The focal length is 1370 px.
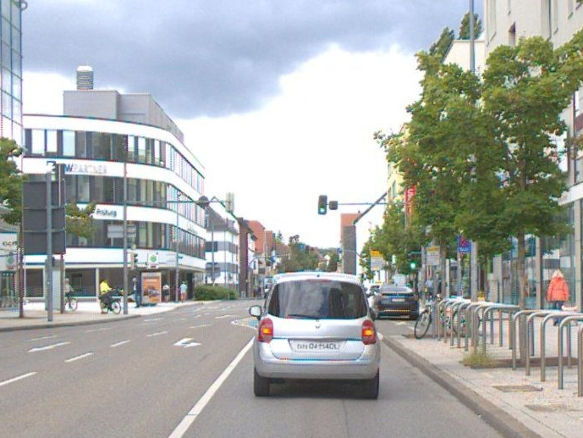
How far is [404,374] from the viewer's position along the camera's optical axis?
23017 millimetres

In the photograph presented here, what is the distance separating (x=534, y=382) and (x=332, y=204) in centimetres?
5802

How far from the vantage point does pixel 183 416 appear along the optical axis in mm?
15428

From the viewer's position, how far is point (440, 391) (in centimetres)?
1934

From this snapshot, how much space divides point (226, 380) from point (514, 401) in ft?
19.8

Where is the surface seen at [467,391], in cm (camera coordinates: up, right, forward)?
(-215, 230, 1778)

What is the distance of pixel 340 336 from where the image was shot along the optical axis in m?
17.0

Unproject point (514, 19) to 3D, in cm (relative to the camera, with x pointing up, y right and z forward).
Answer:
(797, 932, 5736)

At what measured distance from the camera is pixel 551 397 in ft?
54.5

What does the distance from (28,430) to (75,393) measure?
4716 mm

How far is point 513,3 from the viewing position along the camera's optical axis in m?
57.3

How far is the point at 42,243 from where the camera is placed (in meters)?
54.7

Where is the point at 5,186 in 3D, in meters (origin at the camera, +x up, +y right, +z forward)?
(1.10, -10.23, 49.26)

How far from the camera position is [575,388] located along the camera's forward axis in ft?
57.9

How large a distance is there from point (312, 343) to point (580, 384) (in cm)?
390

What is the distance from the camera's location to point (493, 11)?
6524cm

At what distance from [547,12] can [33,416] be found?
37.9 meters
